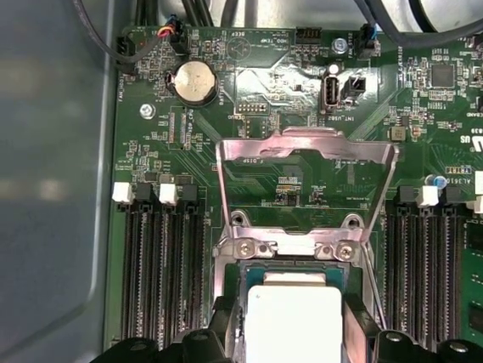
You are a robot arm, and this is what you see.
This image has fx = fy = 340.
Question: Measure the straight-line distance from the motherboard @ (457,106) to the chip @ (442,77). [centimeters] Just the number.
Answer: 1.6

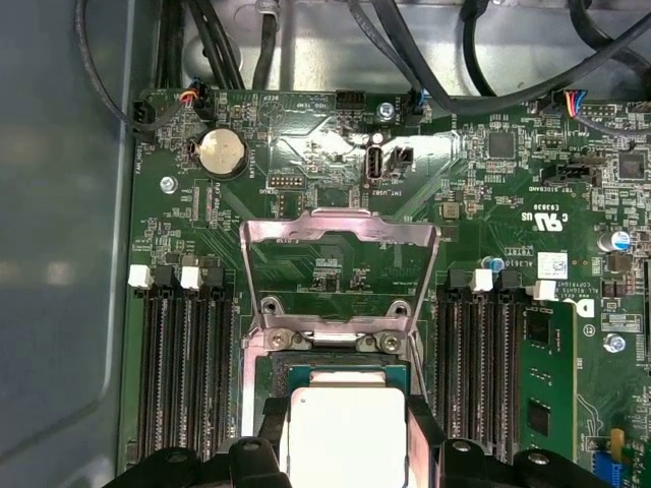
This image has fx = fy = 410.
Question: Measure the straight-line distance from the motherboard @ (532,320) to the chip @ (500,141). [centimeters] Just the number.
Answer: 7.8

